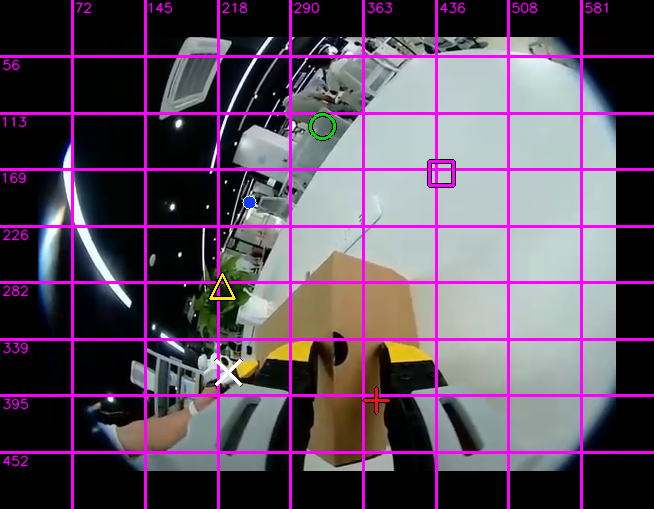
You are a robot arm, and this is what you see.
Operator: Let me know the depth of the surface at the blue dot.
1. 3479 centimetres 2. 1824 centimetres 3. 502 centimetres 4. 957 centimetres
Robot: 3
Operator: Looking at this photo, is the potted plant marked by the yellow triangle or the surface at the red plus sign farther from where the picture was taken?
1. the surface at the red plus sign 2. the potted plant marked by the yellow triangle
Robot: 2
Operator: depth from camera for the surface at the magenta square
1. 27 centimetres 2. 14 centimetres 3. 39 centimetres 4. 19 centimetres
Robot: 4
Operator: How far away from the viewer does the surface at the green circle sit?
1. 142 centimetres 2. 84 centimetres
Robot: 2
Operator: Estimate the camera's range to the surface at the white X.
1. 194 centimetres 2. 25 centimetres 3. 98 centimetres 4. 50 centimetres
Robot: 2
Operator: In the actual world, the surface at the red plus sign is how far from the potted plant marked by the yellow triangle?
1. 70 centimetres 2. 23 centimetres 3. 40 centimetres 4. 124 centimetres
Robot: 1
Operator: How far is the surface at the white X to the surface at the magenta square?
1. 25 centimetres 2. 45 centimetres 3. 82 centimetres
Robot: 2
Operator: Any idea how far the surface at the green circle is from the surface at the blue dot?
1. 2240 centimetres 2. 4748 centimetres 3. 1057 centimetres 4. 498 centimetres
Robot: 4
